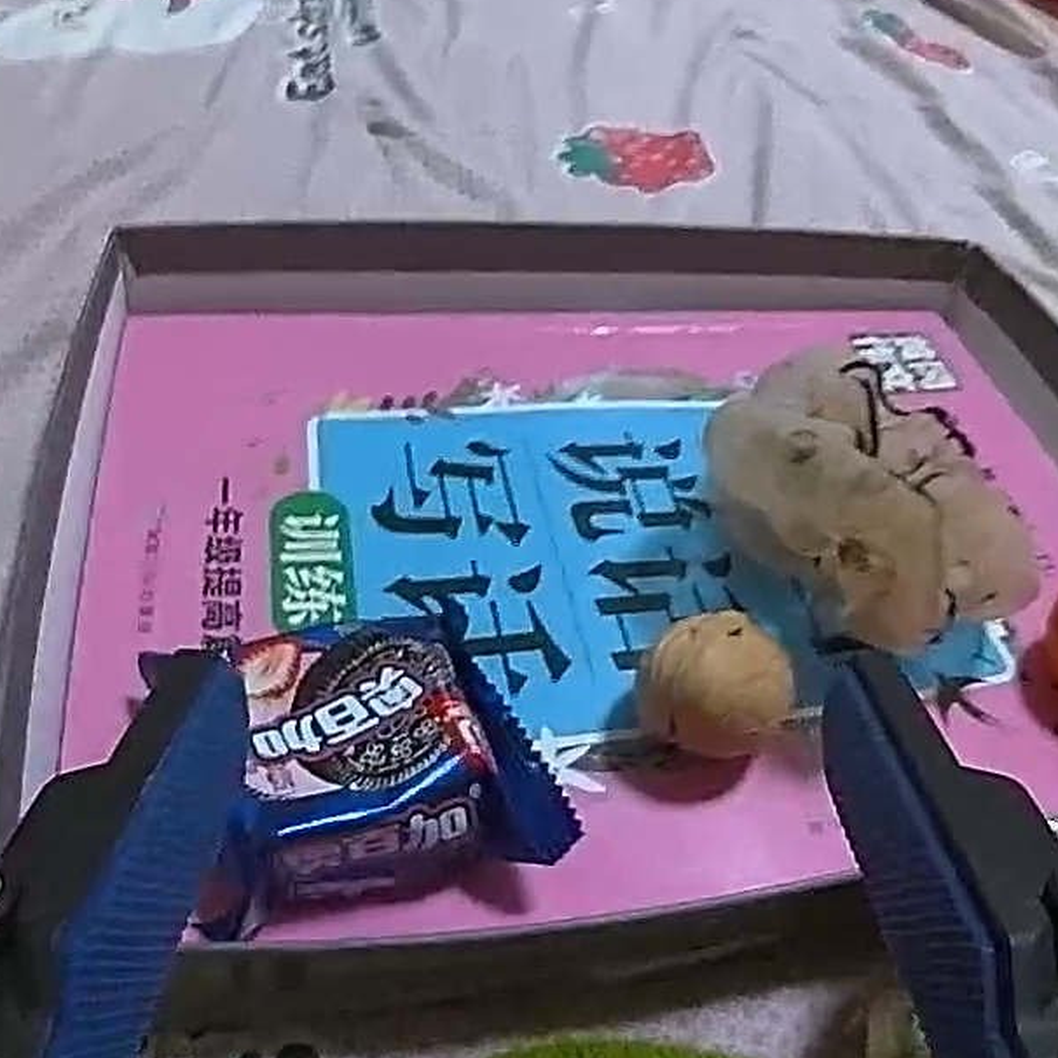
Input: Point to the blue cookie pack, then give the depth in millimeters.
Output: column 390, row 774, 179 mm
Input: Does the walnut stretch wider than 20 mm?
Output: Yes
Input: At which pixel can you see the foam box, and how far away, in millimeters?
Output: Foam box not visible
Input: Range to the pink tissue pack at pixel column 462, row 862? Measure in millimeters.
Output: No pink tissue pack visible
